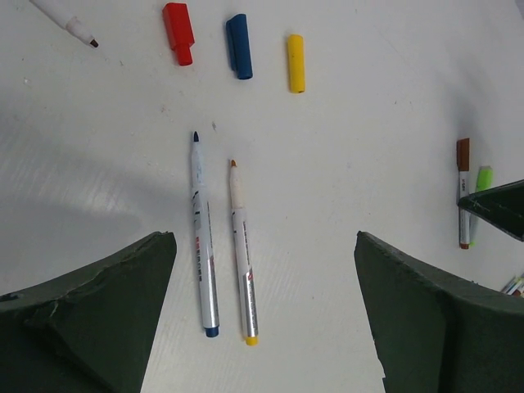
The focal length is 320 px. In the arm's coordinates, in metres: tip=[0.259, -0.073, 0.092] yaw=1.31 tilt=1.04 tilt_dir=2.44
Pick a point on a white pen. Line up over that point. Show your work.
White pen: pixel (201, 205)
Where the gripper would land: (199, 228)
Gap right in the picture: about 0.001 m
Gap up in the picture: about 0.015 m
Picture right, in the arm's axes = (cos(yaw), sin(yaw)) = (cos(1.31), sin(1.31)) = (0.258, 0.966)
Picture up, in the arm's axes = (-sin(yaw), cos(yaw)) = (-0.966, 0.258)
Move = gap right * picture right + gap up * picture up = 0.001 * (0.258, 0.966) + 0.015 * (-0.966, 0.258) = (-0.014, 0.005) m
Target = tip + move = (0.259, -0.073) + (-0.014, 0.005) = (0.245, -0.068) m
Distance to move = sqrt((-0.014)^2 + 0.005^2) = 0.015 m
Lined up before the move (within 0.02 m)? 0.015 < 0.02, so yes
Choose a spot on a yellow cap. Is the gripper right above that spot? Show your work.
Yellow cap: pixel (295, 41)
Where the gripper would land: (199, 228)
Gap right in the picture: about 0.073 m
Gap up in the picture: about 0.140 m
Picture right, in the arm's axes = (cos(yaw), sin(yaw)) = (cos(1.31), sin(1.31)) = (0.258, 0.966)
Picture up, in the arm's axes = (-sin(yaw), cos(yaw)) = (-0.966, 0.258)
Move = gap right * picture right + gap up * picture up = 0.073 * (0.258, 0.966) + 0.140 * (-0.966, 0.258) = (-0.116, 0.107) m
Target = tip + move = (0.259, -0.073) + (-0.116, 0.107) = (0.143, 0.034) m
Distance to move = sqrt((-0.116)^2 + 0.107^2) = 0.158 m
Lined up (within 0.02 m)? 0.158 >= 0.02, so no
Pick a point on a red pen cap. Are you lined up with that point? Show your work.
Red pen cap: pixel (175, 12)
Where the gripper would land: (199, 228)
Gap right in the picture: about -0.021 m
Gap up in the picture: about 0.129 m
Picture right, in the arm's axes = (cos(yaw), sin(yaw)) = (cos(1.31), sin(1.31)) = (0.258, 0.966)
Picture up, in the arm's axes = (-sin(yaw), cos(yaw)) = (-0.966, 0.258)
Move = gap right * picture right + gap up * picture up = -0.021 * (0.258, 0.966) + 0.129 * (-0.966, 0.258) = (-0.130, 0.013) m
Target = tip + move = (0.259, -0.073) + (-0.130, 0.013) = (0.129, -0.060) m
Distance to move = sqrt((-0.130)^2 + 0.013^2) = 0.131 m
Lined up (within 0.02 m)? 0.131 >= 0.02, so no
